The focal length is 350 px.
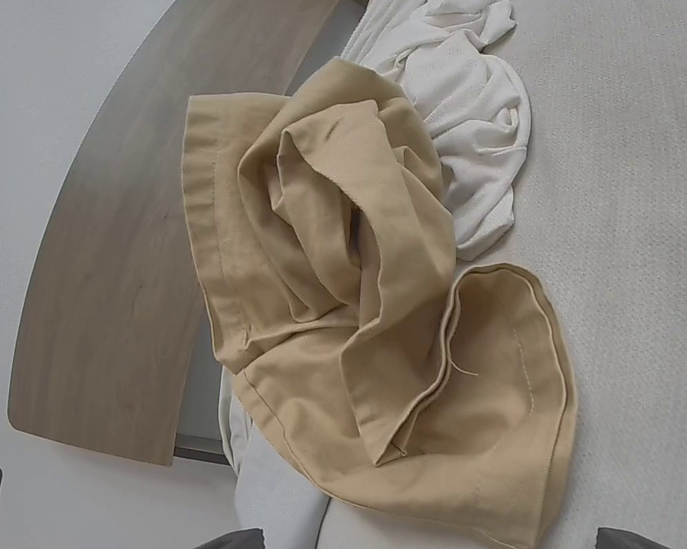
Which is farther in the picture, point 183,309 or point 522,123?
point 183,309

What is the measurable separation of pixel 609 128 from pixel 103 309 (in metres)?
0.856

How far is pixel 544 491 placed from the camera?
0.254ft

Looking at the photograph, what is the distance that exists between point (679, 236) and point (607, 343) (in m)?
0.044

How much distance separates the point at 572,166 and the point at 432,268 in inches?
3.21

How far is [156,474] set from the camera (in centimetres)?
73.6

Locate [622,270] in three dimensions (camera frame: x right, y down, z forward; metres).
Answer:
(0.094, -0.006, 0.099)

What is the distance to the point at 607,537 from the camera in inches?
2.28

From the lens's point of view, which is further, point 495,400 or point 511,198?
point 511,198

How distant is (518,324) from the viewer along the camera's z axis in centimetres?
12.2

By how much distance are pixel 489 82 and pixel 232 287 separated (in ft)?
0.618

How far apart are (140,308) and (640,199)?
0.828 meters

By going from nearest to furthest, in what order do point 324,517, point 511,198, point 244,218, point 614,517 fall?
point 614,517 < point 511,198 < point 244,218 < point 324,517

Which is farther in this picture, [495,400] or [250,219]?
[250,219]

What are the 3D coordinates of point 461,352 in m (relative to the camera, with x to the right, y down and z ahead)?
(0.048, 0.031, 0.138)

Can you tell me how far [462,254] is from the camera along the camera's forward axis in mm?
177

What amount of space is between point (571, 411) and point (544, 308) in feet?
0.137

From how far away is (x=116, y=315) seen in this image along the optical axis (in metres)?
0.710

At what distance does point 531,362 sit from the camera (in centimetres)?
11.2

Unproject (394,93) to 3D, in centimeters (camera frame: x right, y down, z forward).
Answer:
(2.3, -9.6, 18.3)

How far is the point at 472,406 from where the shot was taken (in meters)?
0.125

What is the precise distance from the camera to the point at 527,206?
6.06 inches

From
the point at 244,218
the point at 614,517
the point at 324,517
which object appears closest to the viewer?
the point at 614,517
